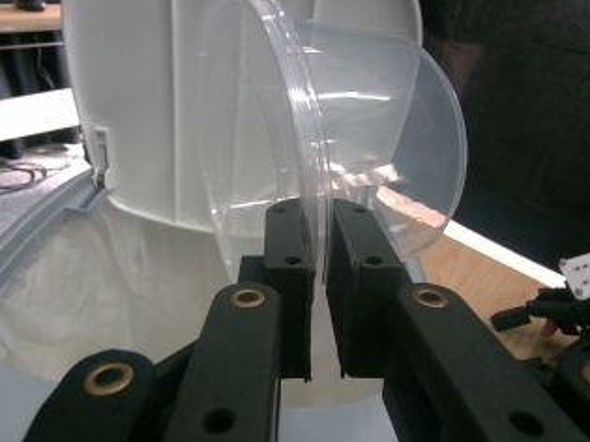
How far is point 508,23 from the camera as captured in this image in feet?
3.837

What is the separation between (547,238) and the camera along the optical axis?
130.0 centimetres

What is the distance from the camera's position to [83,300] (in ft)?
0.779

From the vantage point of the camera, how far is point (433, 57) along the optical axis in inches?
52.59

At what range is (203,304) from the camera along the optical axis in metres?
0.307

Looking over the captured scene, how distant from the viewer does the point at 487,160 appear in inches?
52.52

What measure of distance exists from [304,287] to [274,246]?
12 millimetres

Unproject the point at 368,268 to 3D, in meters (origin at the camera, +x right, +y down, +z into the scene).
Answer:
(0.014, 0.009, 0.077)

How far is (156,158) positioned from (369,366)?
0.572 ft

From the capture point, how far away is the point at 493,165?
1.329m

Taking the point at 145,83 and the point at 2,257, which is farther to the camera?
the point at 145,83

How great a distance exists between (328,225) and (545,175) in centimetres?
136.8

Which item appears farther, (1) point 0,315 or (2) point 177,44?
(2) point 177,44

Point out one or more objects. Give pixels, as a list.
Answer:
- clear plastic container (368, 137)

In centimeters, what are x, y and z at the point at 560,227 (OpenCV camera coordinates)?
(80.7, 2.0, 126.5)

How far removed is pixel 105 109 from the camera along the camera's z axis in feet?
0.672

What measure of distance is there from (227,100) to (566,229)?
1365 millimetres

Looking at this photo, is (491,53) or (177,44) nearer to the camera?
(177,44)
